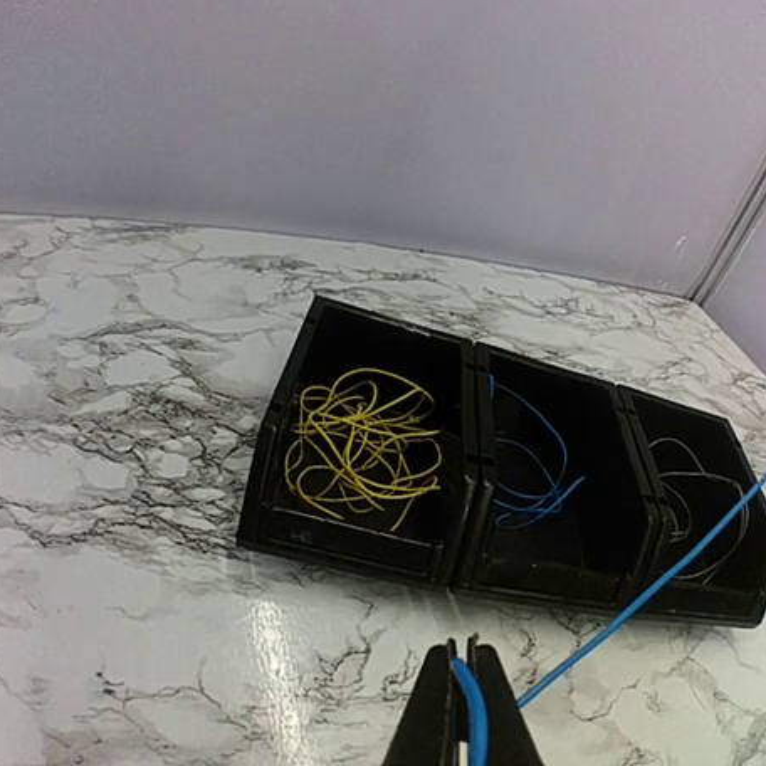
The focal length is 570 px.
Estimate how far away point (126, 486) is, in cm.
30.4
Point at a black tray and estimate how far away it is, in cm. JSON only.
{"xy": [343, 338], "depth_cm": 40.1}
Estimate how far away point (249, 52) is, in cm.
49.0
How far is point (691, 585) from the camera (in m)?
0.336
